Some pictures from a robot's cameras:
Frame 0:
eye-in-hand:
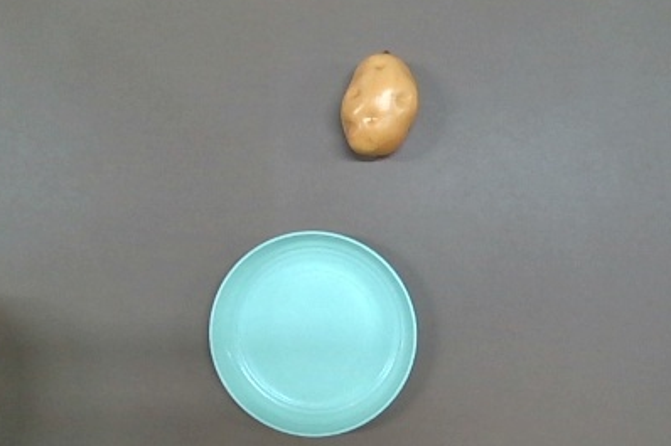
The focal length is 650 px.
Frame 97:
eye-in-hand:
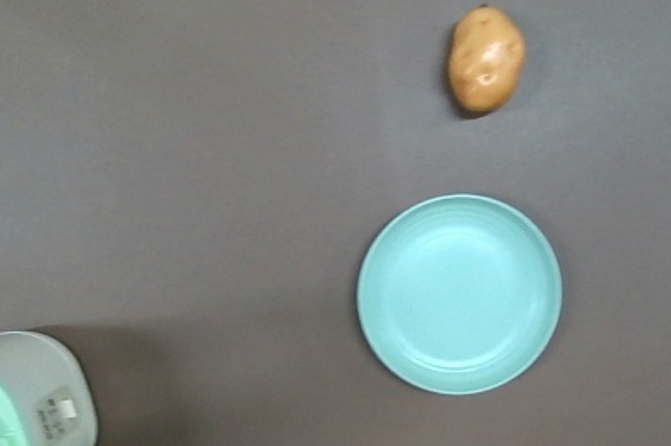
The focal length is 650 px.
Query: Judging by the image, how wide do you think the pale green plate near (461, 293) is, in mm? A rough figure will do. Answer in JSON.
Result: {"result_mm": 202}
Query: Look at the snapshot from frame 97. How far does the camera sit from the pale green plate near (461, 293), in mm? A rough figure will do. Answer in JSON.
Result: {"result_mm": 651}
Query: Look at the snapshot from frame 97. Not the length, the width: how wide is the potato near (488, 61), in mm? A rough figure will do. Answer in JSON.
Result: {"result_mm": 67}
